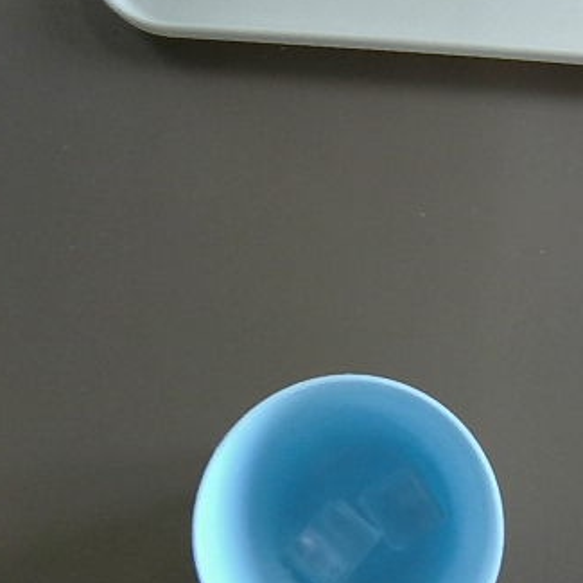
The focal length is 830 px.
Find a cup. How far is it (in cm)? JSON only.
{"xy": [348, 515], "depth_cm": 27.5}
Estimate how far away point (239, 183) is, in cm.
31.2
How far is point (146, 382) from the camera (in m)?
0.296
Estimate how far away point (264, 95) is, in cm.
32.0
